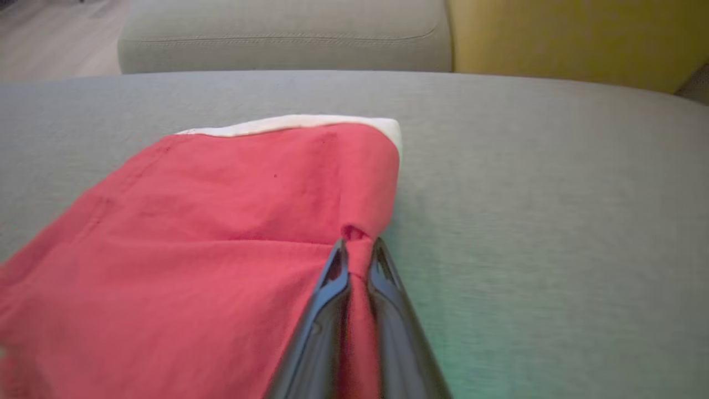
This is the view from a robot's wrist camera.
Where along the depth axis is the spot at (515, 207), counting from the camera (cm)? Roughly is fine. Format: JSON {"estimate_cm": 17}
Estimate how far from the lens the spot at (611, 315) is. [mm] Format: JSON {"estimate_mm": 136}
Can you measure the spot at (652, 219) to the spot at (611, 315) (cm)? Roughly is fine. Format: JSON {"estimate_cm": 8}
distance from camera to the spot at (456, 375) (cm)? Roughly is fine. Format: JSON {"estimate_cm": 13}
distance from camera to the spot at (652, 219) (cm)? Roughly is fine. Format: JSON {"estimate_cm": 16}
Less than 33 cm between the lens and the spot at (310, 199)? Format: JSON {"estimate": true}
